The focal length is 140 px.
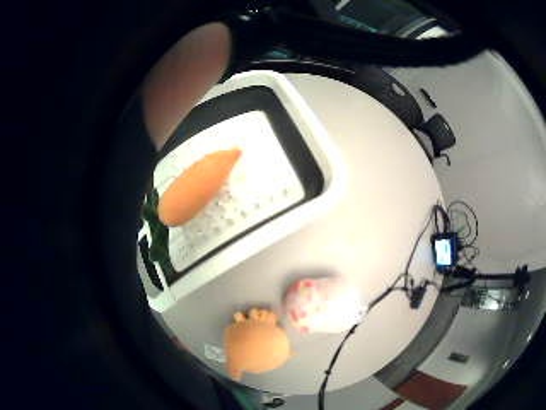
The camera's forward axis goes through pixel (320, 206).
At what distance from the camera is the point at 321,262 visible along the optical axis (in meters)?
0.276

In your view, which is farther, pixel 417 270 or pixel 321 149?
pixel 417 270

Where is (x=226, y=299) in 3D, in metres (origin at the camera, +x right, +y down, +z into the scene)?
(-0.187, 0.185, 0.193)

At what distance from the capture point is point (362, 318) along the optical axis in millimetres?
275

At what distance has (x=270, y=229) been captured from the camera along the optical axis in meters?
0.167

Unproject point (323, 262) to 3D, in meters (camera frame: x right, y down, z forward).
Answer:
(0.007, 0.115, 0.277)

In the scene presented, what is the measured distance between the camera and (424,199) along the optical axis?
45.9 centimetres

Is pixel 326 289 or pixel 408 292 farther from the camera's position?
pixel 408 292

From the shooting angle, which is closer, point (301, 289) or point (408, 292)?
point (301, 289)

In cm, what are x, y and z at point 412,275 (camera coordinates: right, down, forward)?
(30.2, 22.7, 35.6)

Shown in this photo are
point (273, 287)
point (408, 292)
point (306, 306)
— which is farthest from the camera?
point (408, 292)

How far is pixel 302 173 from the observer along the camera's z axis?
25.4cm

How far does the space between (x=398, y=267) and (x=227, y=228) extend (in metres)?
0.432

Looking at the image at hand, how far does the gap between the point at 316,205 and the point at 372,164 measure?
0.919 feet

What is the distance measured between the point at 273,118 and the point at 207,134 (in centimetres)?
15.2

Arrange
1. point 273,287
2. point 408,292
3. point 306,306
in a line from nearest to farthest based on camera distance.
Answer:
point 306,306
point 273,287
point 408,292

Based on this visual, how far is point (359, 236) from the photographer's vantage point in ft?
1.045

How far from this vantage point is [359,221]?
32.7 centimetres

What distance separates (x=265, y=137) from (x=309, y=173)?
12.0 centimetres

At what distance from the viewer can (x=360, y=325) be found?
269 mm

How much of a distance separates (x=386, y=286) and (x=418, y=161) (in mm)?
540

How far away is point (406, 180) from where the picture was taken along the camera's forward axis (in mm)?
436

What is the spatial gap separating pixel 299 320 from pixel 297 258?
12.3 centimetres
